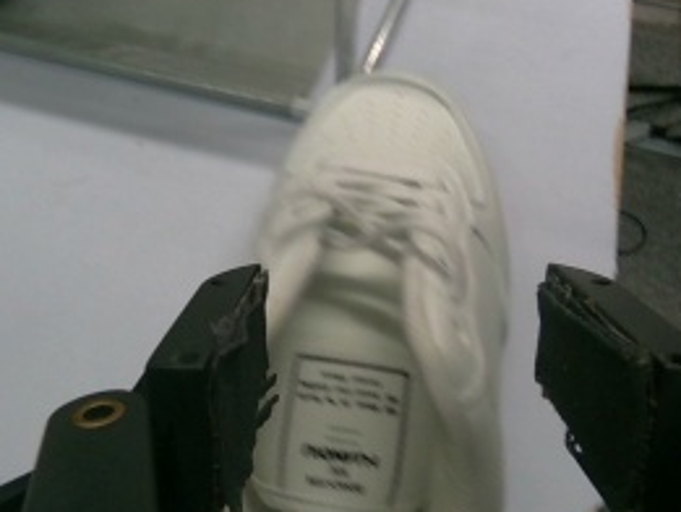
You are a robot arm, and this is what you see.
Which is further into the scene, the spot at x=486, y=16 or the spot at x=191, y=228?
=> the spot at x=486, y=16
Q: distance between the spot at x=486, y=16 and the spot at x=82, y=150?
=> roughly 26.5 cm
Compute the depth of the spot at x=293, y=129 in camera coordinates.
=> roughly 31.6 cm
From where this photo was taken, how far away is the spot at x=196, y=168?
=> roughly 29.8 cm
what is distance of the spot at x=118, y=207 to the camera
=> roughly 28.4 cm
